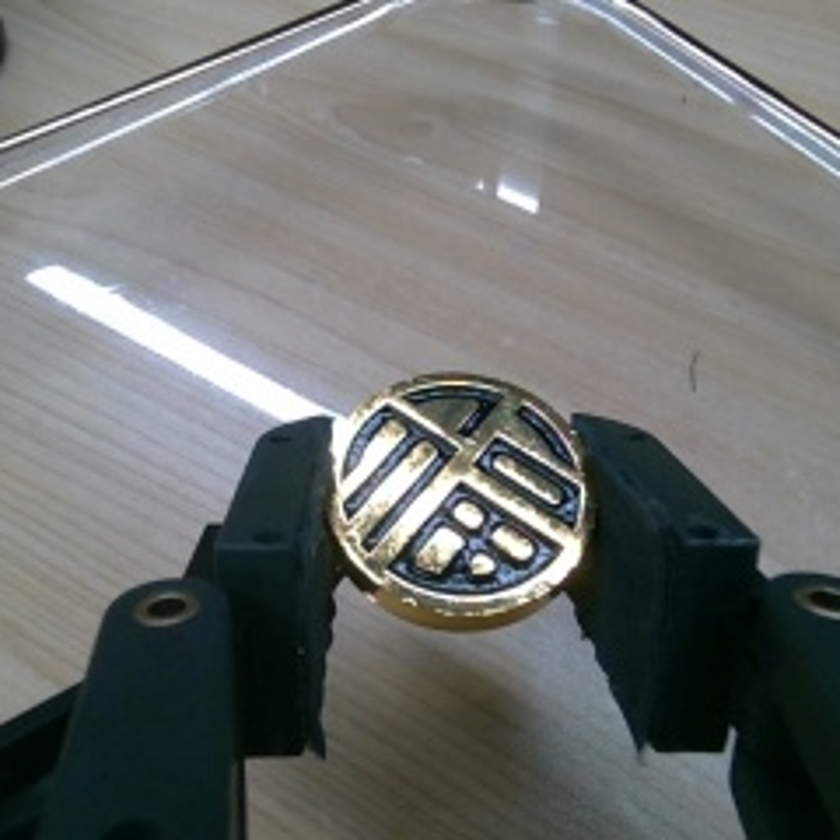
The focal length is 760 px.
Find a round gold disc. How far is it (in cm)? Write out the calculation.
Location: (460, 505)
Edges: (330, 502), (589, 502)
Size in the image = 589 - 330 = 259 px
Actual size: about 2.8 cm
Depth = focal length * actual size / size in the image = 760 * 2.8 / 259 = 8.2 cm
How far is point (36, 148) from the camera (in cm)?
20.1
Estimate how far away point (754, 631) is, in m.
0.07
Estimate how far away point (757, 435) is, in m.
0.15
